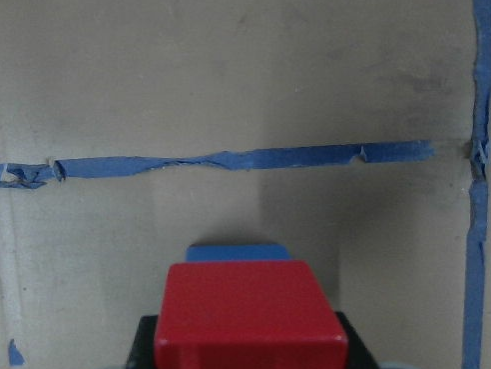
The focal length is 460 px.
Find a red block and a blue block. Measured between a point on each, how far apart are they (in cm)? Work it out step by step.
Red block: pixel (248, 317), depth ≈ 12.9 cm
Blue block: pixel (239, 252), depth ≈ 22.2 cm
Gap across the image ≈ 0.4 cm
Depth gap = 22.2 - 12.9 = 9.3 cm
Total distance = √(gap across the image² + depth gap²) = √(0.4² + 9.3²) = 9.3 cm
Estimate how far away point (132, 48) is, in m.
0.219
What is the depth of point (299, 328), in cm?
12.5
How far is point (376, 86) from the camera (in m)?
0.222
